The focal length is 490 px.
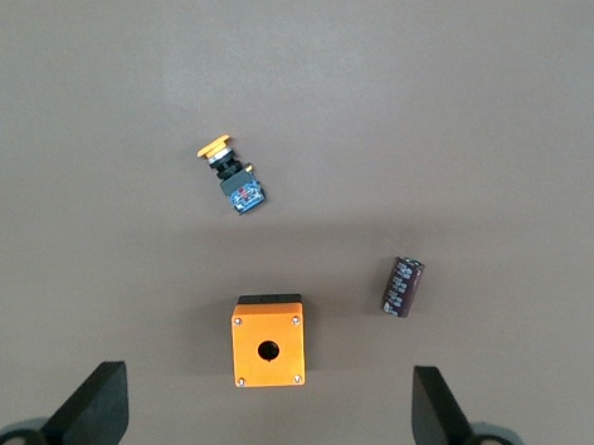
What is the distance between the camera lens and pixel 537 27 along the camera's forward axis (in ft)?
1.637

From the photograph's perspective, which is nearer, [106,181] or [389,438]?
[106,181]

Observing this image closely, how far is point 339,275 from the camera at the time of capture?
0.552 m

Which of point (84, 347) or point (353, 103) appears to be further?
point (84, 347)

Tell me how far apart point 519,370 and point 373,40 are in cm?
41.4

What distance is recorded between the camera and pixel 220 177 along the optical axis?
508 millimetres

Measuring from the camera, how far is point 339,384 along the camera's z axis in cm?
57.7

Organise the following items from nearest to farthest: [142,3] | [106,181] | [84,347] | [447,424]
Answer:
[447,424]
[142,3]
[106,181]
[84,347]

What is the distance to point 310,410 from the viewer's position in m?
0.584

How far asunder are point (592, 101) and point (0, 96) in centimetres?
63.7

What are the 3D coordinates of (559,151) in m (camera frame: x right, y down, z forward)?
(0.289, -0.078, 0.524)

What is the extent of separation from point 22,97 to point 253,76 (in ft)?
0.816

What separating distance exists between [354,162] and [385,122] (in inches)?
2.16

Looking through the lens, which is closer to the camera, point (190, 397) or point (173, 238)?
point (173, 238)

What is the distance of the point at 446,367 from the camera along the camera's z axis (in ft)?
1.878

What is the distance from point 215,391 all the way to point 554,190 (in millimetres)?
449

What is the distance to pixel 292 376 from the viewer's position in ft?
1.661

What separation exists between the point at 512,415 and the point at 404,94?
0.401m

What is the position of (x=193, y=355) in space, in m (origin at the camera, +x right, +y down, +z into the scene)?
(-0.120, 0.153, 0.571)

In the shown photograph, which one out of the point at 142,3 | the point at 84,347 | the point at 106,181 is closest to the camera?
the point at 142,3

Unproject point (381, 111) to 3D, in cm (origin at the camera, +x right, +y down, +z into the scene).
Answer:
(9.1, -12.0, 51.7)

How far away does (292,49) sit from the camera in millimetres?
505

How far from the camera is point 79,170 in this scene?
531 mm
